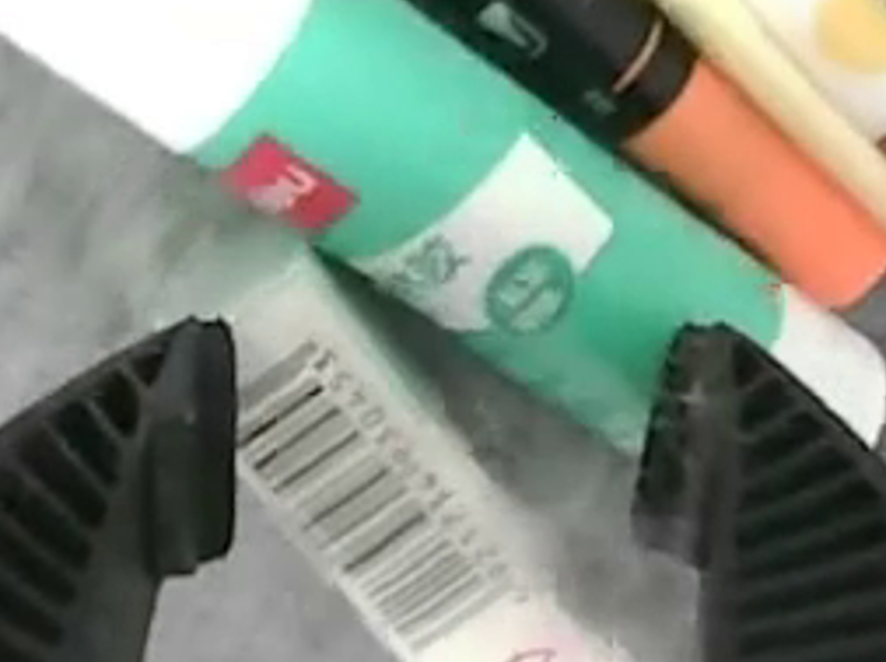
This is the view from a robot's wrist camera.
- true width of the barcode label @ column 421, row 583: 0.5 inches.
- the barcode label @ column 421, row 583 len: 1.0 inches.
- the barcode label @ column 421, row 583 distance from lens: 5.1 inches.
